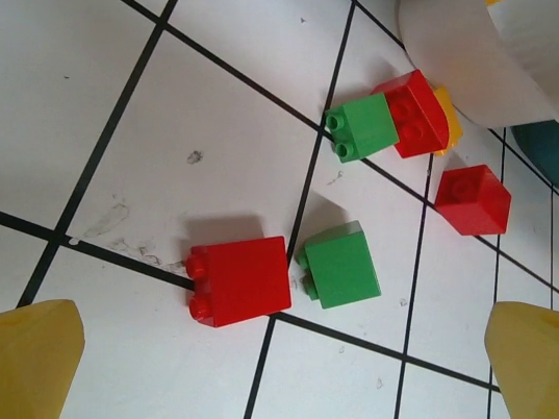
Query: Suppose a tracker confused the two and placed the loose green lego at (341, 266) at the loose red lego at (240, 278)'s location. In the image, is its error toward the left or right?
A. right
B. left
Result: B. left
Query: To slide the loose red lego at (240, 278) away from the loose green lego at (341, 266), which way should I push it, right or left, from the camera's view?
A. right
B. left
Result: B. left
